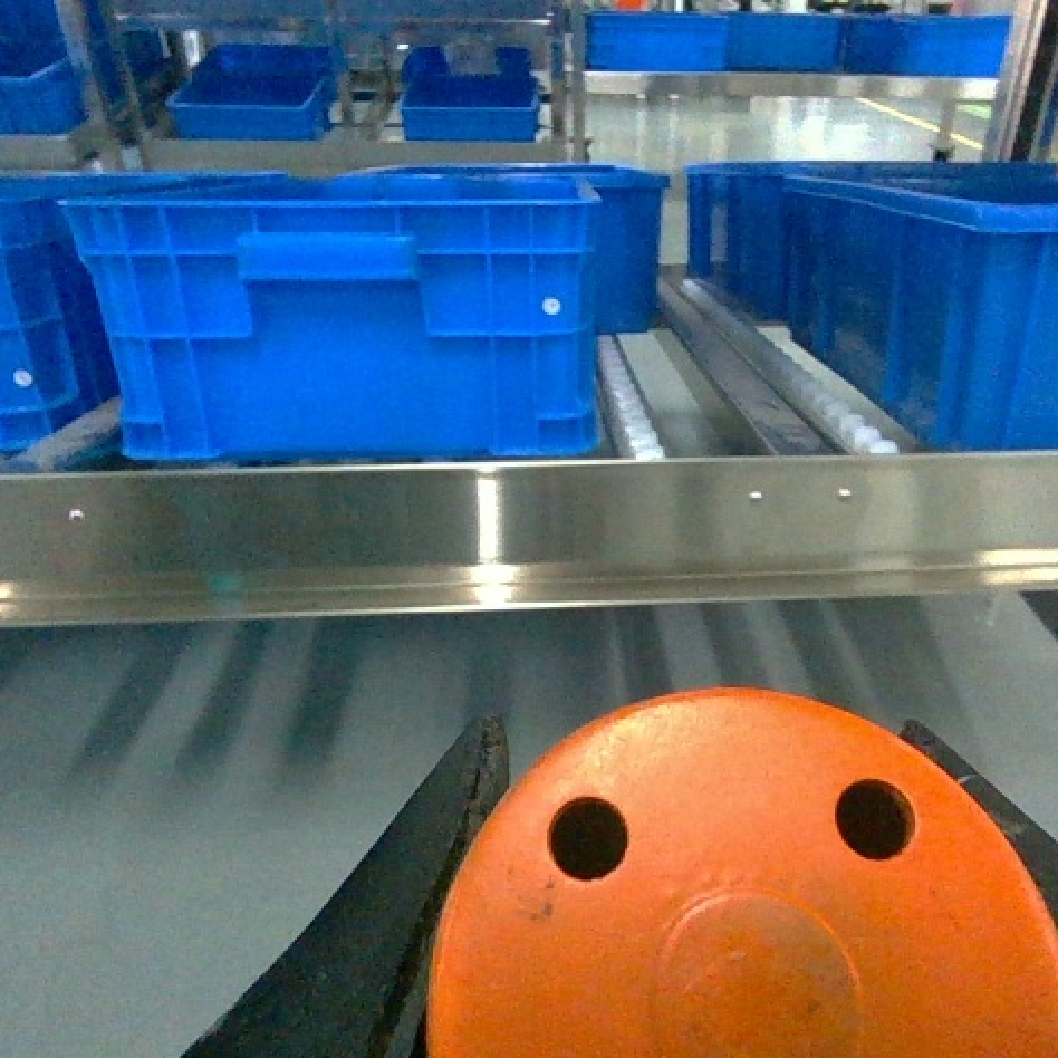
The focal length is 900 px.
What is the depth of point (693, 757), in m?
0.069
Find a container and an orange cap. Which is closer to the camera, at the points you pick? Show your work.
Container: pixel (385, 313), depth ~ 55.0 cm
Orange cap: pixel (733, 880), depth ~ 6.5 cm
Depths: 6.5 < 55.0
Closer: orange cap
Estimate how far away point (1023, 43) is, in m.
1.140
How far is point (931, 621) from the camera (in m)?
1.019
